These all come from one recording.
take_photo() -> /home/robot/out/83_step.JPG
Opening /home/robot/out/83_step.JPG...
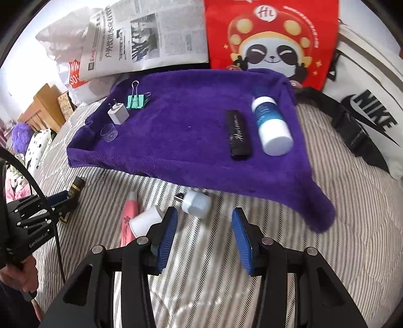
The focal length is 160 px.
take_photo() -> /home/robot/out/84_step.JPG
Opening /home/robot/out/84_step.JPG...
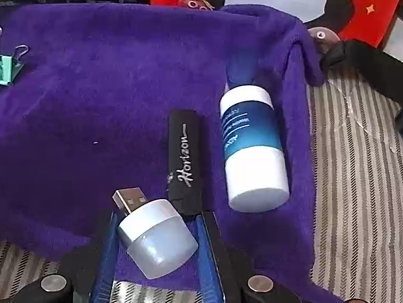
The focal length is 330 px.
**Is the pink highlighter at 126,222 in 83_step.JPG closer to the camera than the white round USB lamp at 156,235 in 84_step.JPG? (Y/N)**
N

